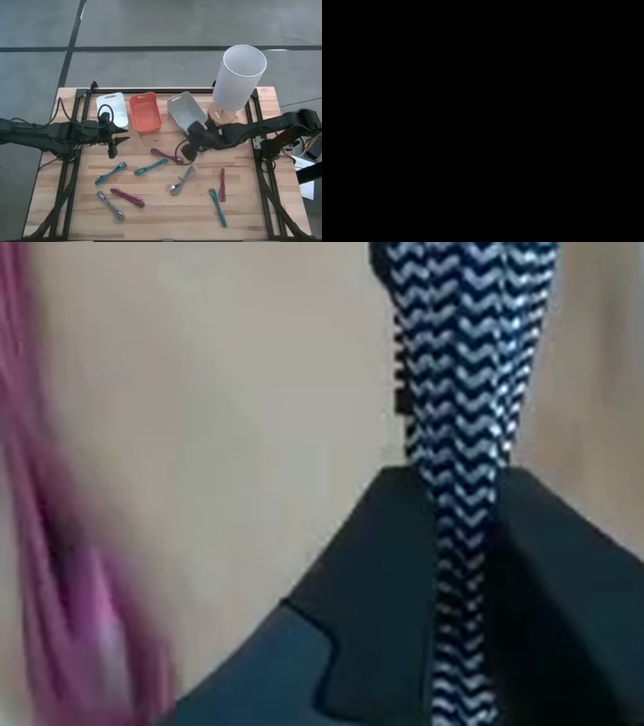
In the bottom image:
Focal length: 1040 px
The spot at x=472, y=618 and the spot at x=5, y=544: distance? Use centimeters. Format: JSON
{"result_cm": 17.7}

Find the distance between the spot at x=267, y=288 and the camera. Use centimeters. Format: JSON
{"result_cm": 26.1}

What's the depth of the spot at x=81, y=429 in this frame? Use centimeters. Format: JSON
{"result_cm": 25.7}

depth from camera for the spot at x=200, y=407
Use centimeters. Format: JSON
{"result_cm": 25.6}

